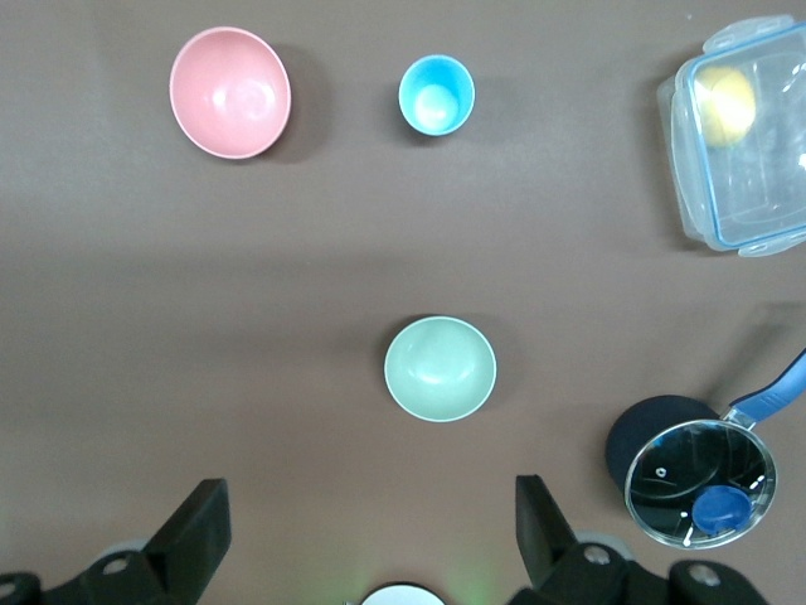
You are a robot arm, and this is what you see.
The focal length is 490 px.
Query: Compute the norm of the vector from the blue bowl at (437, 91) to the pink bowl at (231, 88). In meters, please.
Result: The distance is about 0.244 metres.
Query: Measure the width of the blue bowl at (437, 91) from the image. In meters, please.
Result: Something like 0.083 metres.
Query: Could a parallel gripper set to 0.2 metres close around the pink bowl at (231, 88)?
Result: yes
